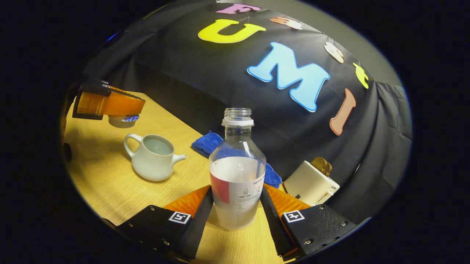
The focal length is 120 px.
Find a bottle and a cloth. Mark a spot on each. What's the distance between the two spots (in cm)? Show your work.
Bottle: pixel (237, 158), depth ≈ 9.3 cm
Cloth: pixel (206, 143), depth ≈ 39.7 cm
Offset across the image ≈ 10.3 cm
Depth offset = 39.7 - 9.3 = 30.4 cm
Total distance = √(offset across the image² + depth offset²) = √(10.3² + 30.4²) = 32.1 cm
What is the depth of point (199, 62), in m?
0.421
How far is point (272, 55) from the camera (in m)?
0.392
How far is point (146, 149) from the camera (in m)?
0.136
